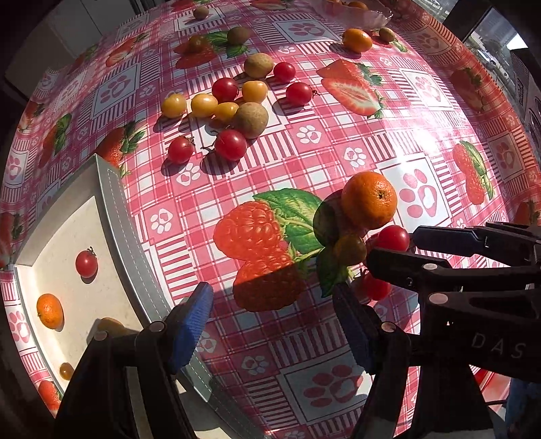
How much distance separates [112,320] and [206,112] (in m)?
0.188

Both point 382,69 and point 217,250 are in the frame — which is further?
point 382,69

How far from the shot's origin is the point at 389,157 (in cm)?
15.3

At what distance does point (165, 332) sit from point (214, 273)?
0.229 ft

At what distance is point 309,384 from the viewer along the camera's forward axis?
4.79 inches

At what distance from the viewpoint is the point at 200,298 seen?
0.314ft

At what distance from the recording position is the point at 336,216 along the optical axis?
145mm

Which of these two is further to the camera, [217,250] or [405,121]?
[405,121]

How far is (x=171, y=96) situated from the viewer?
0.461 feet

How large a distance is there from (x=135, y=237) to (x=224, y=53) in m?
0.209

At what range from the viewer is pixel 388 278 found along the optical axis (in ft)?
0.329

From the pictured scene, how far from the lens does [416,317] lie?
0.131 m

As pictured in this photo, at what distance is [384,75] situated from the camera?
0.176 m

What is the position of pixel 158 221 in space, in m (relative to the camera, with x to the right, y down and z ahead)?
(-0.084, 0.000, 0.142)

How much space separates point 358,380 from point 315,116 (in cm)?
22.3

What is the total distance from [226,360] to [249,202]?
0.385 ft

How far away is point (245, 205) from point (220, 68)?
0.501 feet

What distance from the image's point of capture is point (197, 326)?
0.284 feet

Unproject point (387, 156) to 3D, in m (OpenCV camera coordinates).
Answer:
(0.099, -0.055, 0.153)

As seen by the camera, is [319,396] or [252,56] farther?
[252,56]

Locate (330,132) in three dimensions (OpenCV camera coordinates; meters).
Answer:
(0.049, -0.072, 0.157)

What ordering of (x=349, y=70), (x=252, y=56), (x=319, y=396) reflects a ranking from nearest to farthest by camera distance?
(x=319, y=396), (x=252, y=56), (x=349, y=70)

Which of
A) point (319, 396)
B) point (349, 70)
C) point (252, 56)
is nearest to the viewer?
point (319, 396)
